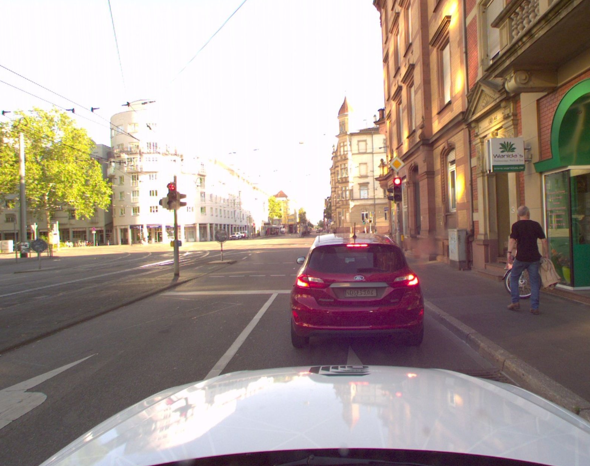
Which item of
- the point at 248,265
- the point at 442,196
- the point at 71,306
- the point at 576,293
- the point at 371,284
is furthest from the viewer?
the point at 248,265

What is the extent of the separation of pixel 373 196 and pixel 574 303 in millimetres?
56810

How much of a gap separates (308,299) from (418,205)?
1385cm

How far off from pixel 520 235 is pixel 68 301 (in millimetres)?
9019

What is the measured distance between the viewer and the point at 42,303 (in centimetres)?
830

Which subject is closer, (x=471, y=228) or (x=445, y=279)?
(x=445, y=279)

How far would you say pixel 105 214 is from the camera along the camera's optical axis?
2924 inches

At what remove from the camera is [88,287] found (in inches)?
420

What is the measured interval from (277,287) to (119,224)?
213 feet

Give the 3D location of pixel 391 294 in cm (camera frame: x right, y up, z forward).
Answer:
(115, -72, 421)

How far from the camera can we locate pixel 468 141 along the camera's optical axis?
10.5 meters

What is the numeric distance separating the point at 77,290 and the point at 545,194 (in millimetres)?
11590

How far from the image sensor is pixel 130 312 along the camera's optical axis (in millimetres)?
7247

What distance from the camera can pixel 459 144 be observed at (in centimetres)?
1122

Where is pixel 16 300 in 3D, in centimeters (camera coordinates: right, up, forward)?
(-624, -150, 902)

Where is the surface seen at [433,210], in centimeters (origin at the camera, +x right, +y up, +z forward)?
(557, 89, 1403)

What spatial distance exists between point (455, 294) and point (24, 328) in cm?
755

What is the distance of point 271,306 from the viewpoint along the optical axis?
24.3 feet

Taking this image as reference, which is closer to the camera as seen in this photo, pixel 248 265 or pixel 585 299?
pixel 585 299

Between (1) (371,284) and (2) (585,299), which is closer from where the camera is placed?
(1) (371,284)

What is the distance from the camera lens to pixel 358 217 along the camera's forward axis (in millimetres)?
61997

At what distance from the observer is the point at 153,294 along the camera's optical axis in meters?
9.08

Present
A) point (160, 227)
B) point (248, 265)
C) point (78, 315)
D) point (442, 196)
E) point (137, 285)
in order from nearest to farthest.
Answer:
point (78, 315), point (137, 285), point (442, 196), point (248, 265), point (160, 227)
